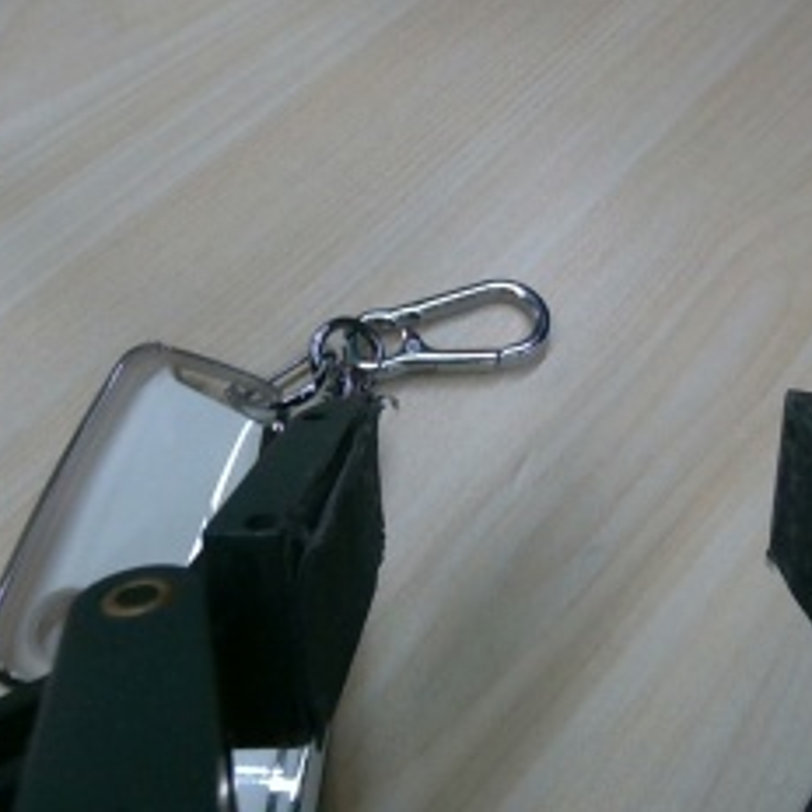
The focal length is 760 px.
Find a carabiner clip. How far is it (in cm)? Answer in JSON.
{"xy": [390, 320], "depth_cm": 16.7}
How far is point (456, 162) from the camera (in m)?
0.19
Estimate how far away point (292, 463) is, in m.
0.08
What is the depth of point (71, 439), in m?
0.14
